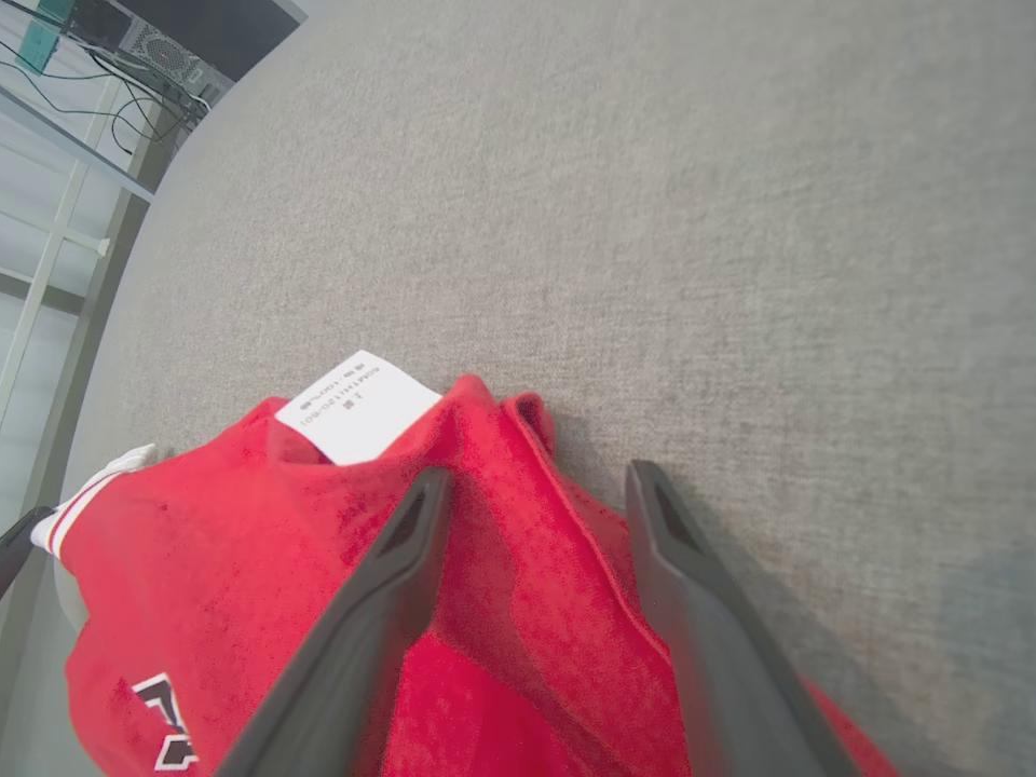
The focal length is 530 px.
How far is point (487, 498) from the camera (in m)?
0.12
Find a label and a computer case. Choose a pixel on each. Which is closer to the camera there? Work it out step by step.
Label: pixel (358, 405), depth ≈ 15.3 cm
Computer case: pixel (155, 49), depth ≈ 115.0 cm
Depths: 15.3 < 115.0
Answer: label
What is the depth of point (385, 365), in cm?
15.9
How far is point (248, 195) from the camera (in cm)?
27.8
